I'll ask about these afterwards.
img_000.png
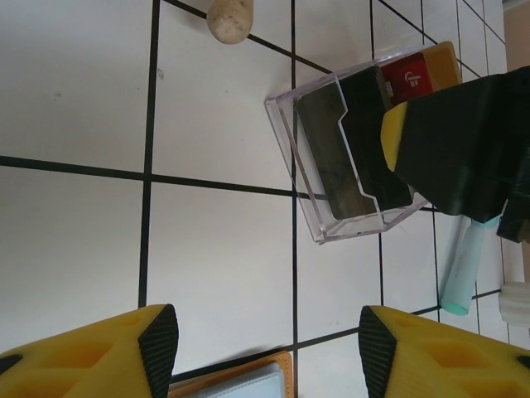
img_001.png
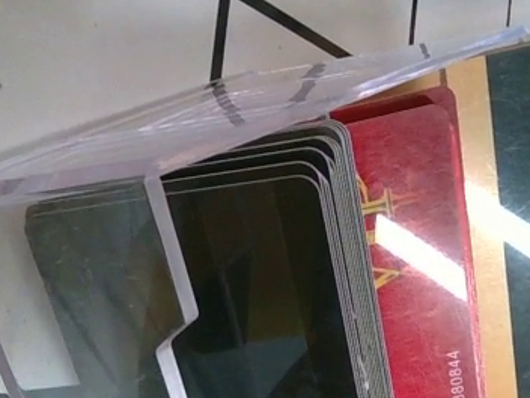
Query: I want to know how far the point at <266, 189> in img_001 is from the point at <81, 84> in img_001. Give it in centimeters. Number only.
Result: 5.4
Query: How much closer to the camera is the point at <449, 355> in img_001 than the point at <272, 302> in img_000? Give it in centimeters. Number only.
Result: 7.6
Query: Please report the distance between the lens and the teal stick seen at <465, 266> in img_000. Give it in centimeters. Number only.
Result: 33.9
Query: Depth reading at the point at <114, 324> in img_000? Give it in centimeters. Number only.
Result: 7.8
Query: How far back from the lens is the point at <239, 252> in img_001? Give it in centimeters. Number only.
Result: 9.3
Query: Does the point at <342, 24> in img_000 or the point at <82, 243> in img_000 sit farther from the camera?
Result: point at <342, 24> in img_000
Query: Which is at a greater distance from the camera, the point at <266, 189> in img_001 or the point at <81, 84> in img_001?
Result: point at <81, 84> in img_001
